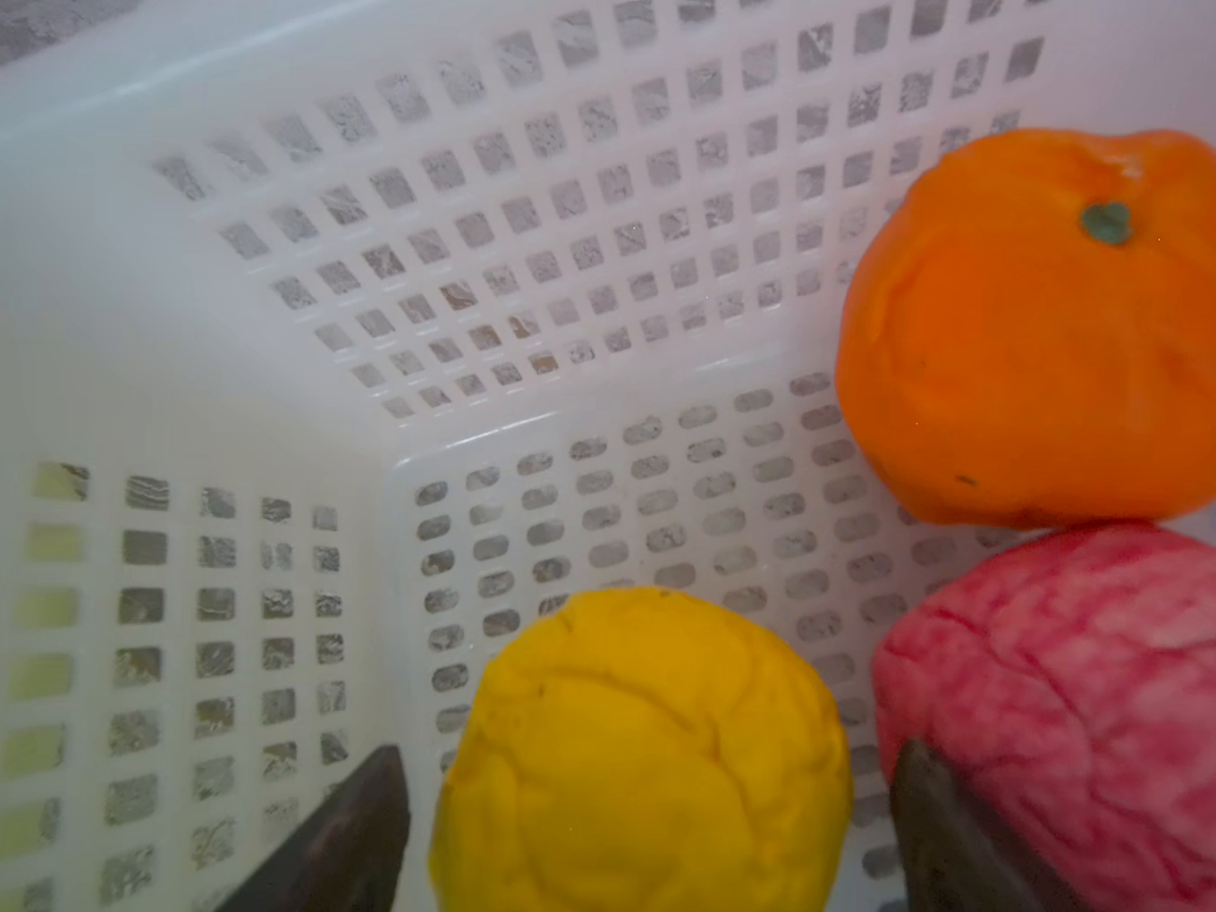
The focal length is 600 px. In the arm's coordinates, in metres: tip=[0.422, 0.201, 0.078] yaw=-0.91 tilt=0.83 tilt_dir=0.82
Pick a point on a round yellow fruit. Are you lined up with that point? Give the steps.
Round yellow fruit: pixel (644, 747)
Spot straight below the gripper: (636, 775)
Offset right in the image ≈ 0.003 m
Offset up in the image ≈ 0.005 m
Image right, in the arm's axes = (cos(yaw), sin(yaw)) = (cos(-0.91), sin(-0.91)) = (0.614, -0.790)
Image up, in the arm's axes = (-sin(yaw), cos(yaw)) = (0.790, 0.614)
Move = offset right × image right + offset up × image up = 0.003 × (0.614, -0.790) + 0.005 × (0.790, 0.614) = (0.006, 0.001) m
Goal = tip + move = (0.422, 0.201) + (0.006, 0.001) = (0.428, 0.202) m
Distance to move = √(0.006² + 0.001²) = 0.006 m
Lined up (within 0.02 m)? 0.006 < 0.02, so yes
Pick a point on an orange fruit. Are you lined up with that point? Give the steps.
Orange fruit: pixel (1070, 328)
Spot straight below the gripper: (636, 775)
Offset right in the image ≈ 0.070 m
Offset up in the image ≈ 0.061 m
Image right, in the arm's axes = (cos(yaw), sin(yaw)) = (cos(-0.91), sin(-0.91)) = (0.614, -0.790)
Image up, in the arm's axes = (-sin(yaw), cos(yaw)) = (0.790, 0.614)
Move = offset right × image right + offset up × image up = 0.070 × (0.614, -0.790) + 0.061 × (0.790, 0.614) = (0.091, -0.018) m
Goal = tip + move = (0.422, 0.201) + (0.091, -0.018) = (0.513, 0.183) m
Distance to move = √(0.091² + (-0.018)²) = 0.093 m
Lined up (within 0.02 m)? 0.093 ≥ 0.02, so no
